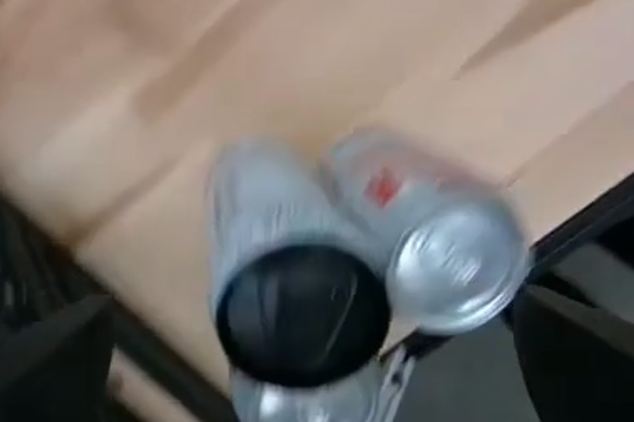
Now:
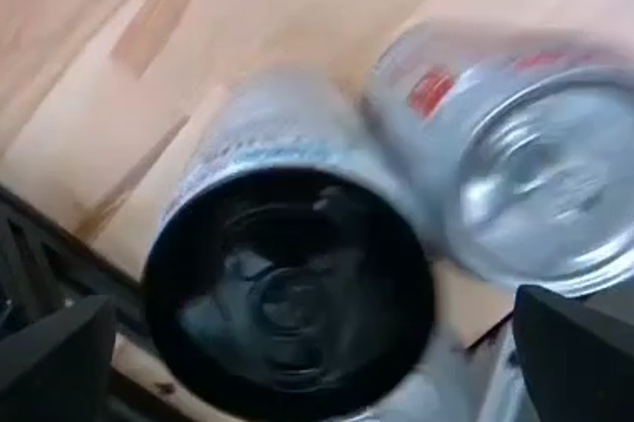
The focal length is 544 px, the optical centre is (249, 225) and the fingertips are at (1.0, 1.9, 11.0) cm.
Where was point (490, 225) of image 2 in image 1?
[412, 283]
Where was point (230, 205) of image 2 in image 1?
[280, 256]
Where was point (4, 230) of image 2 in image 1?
[15, 233]
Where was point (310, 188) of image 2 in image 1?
[328, 253]
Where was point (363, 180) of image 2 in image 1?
[358, 253]
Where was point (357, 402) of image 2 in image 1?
[325, 379]
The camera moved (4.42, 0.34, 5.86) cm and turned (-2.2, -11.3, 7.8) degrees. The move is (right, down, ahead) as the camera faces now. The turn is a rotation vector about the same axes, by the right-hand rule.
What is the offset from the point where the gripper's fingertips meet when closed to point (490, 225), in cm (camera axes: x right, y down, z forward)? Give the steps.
Match in image 1: (412, 283)
Lens distortion: small
Without the rotation = (412, 283) rotated by (2.2, 11.3, -7.8) degrees = (543, 234)
Shift in x = 543 - 490 = 53 px
Pixels from centre = 543 - 249 = 294 px
Depth = (focal length × move right - pixels from centre × move ahead) / shift = (544 × 4.42 - 294 × 5.86) / 53 = (2404.48 - 1722.84) / 53 = 681.64 / 53 = 12.9 cm
Right of the camera = (x - centre x) × depth / focal length = (490 - 249) × 12.9 / 544 = 5.7 cm
Down from the camera = (y - centre y) × depth / focal length = (225 - 225) × 12.9 / 544 = 0.0 cm
Offset = (right, down, depth) - fingertips = (5.7, 0.0, 12.9) - (1.0, 1.9, 11.0) = (4.7, -1.9, 1.9) cm
Between the fingers? no
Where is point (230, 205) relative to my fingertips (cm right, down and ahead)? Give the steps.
Match in image 1: (280, 256)
Lens distortion: small
Without the rotation = (280, 256) rotated by (2.2, 11.3, -7.8) degrees = (393, 224)
Shift in x = 393 - 230 = 163 px
Pixels from centre = 393 - 249 = 144 px
Depth = (focal length × move right - pixels from centre × move ahead) / shift = (544 × 4.42 - 144 × 5.86) / 163 = (2404.48 - 843.84) / 163 = 1560.64 / 163 = 9.6 cm
Right of the camera = (x - centre x) × depth / focal length = (230 - 249) × 9.6 / 544 = -0.3 cm
Down from the camera = (y - centre y) × depth / focal length = (205 - 225) × 9.6 / 544 = -0.4 cm
Offset = (right, down, depth) - fingertips = (-0.3, -0.4, 9.6) - (1.0, 1.9, 11.0) = (-1.3, -2.3, -1.4) cm
Between the fingers? no
